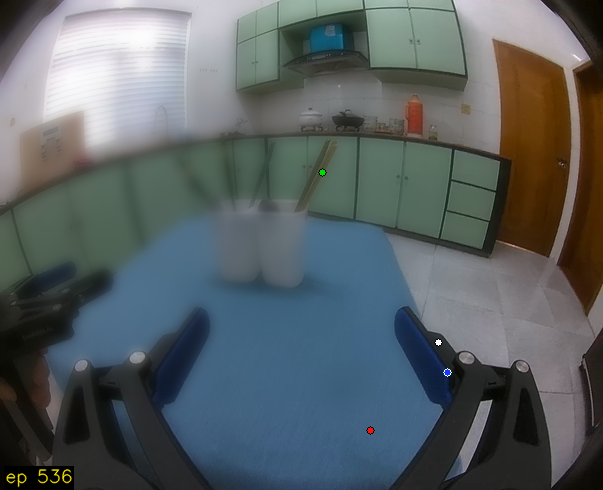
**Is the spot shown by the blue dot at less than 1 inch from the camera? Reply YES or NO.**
NO

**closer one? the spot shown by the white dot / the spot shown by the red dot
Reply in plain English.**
The nearer one is the spot shown by the white dot.

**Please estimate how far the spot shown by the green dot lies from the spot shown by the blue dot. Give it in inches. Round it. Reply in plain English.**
Best guess: 11 inches.

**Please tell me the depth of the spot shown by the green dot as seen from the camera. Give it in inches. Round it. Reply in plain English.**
About 12 inches.

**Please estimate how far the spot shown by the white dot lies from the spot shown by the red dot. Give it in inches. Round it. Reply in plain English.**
Close to 6 inches.

